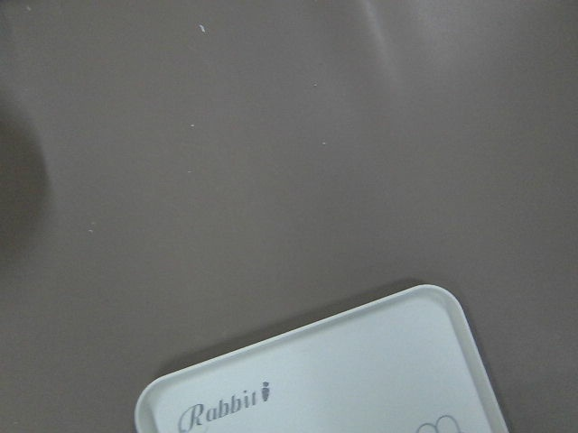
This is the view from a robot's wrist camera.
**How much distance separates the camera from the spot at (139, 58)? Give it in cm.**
39.6 centimetres

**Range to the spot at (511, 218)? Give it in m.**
0.410 metres

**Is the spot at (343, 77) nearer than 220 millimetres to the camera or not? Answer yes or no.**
no

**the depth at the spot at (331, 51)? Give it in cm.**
41.1 centimetres

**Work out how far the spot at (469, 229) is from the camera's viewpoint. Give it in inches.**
16.0 inches

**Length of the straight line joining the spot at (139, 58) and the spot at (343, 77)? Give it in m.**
0.195 metres

